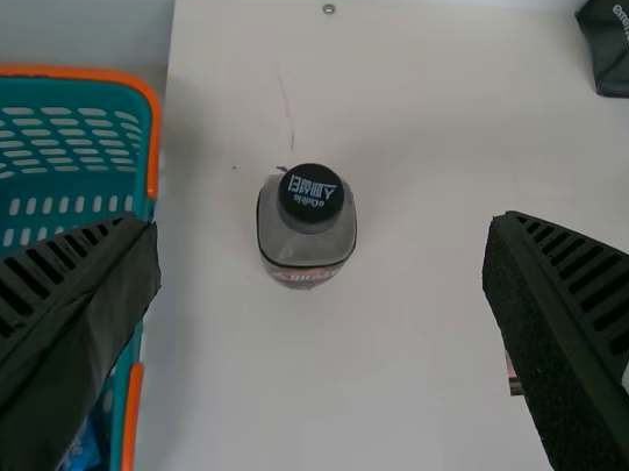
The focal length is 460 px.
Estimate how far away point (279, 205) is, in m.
0.261
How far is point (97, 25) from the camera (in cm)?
54.1
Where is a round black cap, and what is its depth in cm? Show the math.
Position in the image: (312, 192)
Edge pixels: (278, 194), (343, 194)
Apparent size = 343 - 278 = 65 px
Physical size ≈ 3.7 cm
Distance = focal length * physical size / apparent size = 460 * 3.7 / 65 = 26.2 cm
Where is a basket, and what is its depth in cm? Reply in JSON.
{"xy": [69, 134], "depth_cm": 47.2}
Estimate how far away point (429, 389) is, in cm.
38.9
